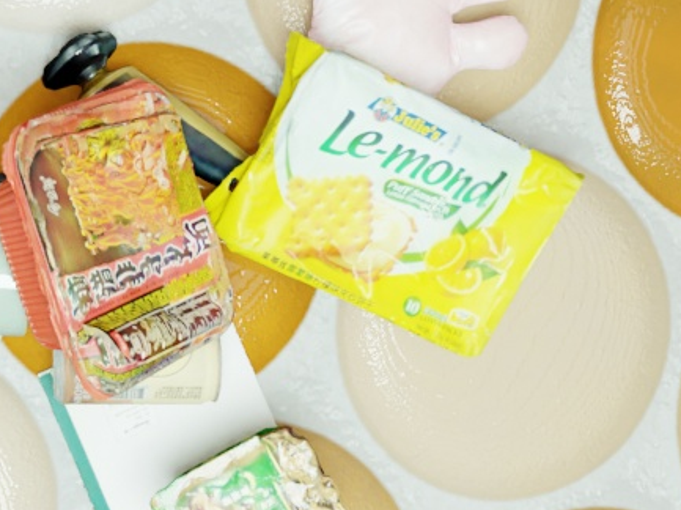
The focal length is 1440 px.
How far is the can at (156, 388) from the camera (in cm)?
102.3
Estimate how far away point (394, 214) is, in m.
0.999
